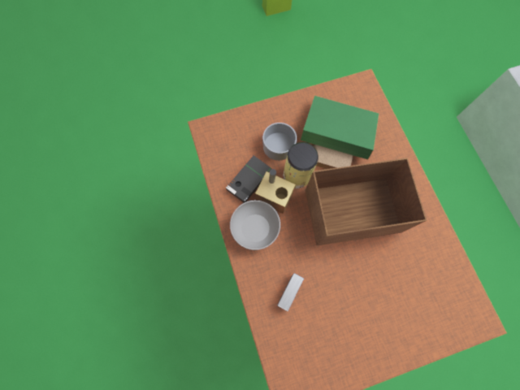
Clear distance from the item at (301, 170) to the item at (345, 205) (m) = 0.007
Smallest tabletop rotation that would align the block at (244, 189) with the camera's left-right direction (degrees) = 52
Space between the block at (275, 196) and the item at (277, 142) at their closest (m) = 0.058
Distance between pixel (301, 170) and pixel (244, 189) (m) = 0.157
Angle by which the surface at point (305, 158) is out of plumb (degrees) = 90
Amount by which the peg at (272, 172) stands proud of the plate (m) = 0.053
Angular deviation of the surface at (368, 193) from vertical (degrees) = 90
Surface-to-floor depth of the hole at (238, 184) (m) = 0.012
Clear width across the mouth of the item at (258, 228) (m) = 0.106
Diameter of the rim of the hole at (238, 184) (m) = 0.015
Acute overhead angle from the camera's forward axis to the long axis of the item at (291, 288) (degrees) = 27
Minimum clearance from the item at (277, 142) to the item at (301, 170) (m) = 0.017
